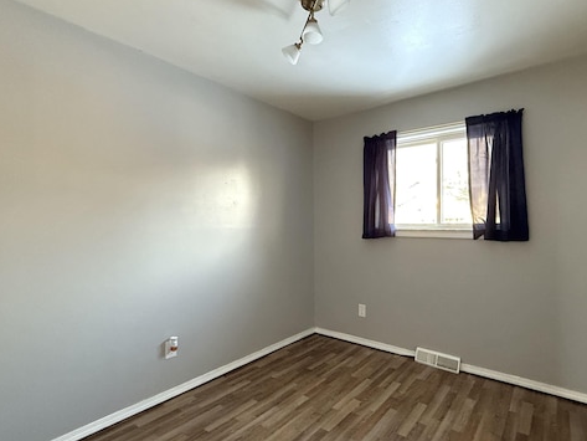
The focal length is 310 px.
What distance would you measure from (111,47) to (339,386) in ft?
9.46

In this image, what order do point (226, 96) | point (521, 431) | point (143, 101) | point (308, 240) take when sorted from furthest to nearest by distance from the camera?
point (308, 240) > point (226, 96) > point (143, 101) > point (521, 431)

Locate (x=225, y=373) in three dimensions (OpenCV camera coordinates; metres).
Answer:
(-0.56, 1.32, 2.79)

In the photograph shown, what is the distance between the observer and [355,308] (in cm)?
332

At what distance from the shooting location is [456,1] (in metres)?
1.59

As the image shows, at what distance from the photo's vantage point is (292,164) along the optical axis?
3472 millimetres

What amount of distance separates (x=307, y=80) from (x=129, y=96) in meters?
1.32

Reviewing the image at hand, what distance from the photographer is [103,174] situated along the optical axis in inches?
85.5

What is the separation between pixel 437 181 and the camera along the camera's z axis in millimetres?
2785

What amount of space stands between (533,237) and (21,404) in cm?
339

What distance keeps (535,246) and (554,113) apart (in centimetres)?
100

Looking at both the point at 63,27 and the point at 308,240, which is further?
the point at 308,240

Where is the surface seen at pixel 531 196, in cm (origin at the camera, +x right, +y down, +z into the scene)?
(183, -18, 219)

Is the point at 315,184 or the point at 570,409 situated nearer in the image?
the point at 570,409

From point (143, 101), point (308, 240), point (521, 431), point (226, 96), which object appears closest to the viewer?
point (521, 431)

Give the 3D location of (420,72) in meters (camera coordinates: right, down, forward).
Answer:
(1.02, -1.18, 2.40)

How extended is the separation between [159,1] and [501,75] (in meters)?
2.44

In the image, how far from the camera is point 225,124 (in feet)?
9.31

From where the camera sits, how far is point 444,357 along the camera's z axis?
2.62m

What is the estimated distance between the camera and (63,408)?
6.56 ft

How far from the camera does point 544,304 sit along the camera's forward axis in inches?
83.9

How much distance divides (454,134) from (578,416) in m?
2.27

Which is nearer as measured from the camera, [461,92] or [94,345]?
[94,345]
